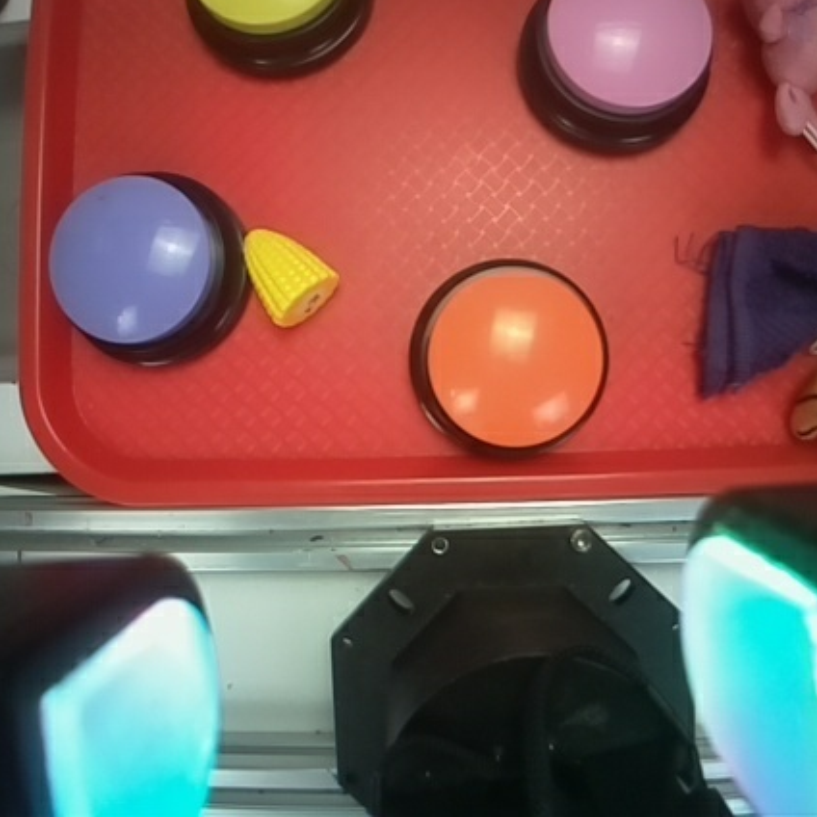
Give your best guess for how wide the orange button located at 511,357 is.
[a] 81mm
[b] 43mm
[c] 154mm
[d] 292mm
[a]

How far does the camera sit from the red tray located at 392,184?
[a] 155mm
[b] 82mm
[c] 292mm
[c]

